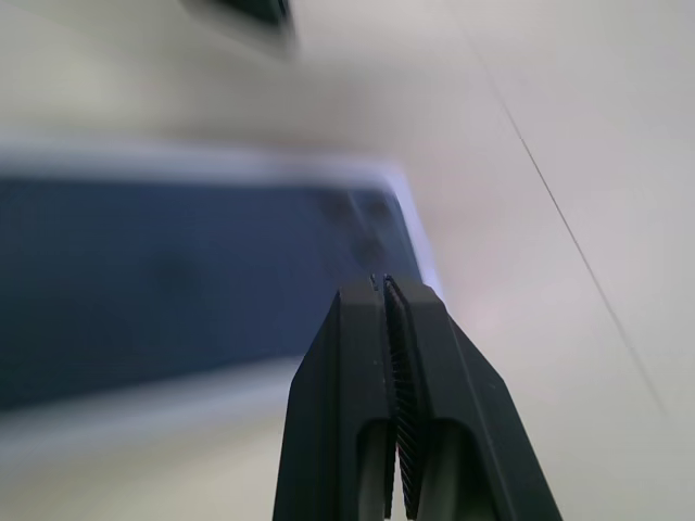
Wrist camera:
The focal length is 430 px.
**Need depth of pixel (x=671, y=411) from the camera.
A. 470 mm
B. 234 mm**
B.

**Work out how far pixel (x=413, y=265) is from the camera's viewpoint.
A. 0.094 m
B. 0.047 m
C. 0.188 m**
C.

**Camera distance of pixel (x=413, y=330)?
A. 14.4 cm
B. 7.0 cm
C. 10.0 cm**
B.

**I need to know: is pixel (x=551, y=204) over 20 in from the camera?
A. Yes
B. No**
B.

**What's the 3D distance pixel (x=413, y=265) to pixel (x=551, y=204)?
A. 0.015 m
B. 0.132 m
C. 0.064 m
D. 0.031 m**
B.

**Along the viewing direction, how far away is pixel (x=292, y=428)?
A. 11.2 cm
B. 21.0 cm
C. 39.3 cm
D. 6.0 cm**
D.

